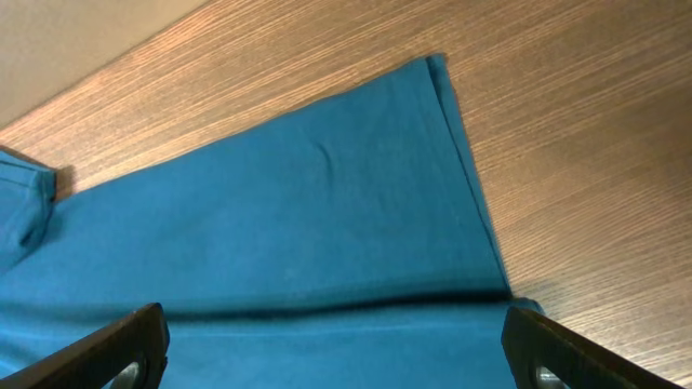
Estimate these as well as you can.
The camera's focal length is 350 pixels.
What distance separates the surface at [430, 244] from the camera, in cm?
32.4 cm.

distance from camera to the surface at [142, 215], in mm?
369 mm.

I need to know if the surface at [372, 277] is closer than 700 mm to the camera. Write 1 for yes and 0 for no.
1

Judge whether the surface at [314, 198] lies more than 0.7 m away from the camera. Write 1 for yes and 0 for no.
0

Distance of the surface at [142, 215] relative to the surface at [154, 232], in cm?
2.3 cm.

